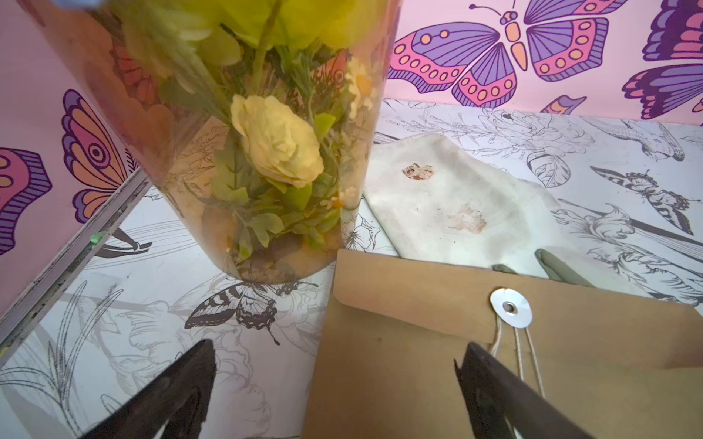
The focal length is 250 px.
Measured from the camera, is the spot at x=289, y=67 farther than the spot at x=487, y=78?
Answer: nope
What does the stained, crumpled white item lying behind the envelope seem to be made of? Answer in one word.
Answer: Fabric
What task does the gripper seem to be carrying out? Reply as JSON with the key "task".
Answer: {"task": "handling a brown envelope"}
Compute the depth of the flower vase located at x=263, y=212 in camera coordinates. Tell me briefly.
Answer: 13.0cm or so.
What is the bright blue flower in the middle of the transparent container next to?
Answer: The flower in the middle of the container is pale yellow, not blue, and it is next to green leaves.
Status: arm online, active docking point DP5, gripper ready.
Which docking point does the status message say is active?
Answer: The active docking point is DP5.
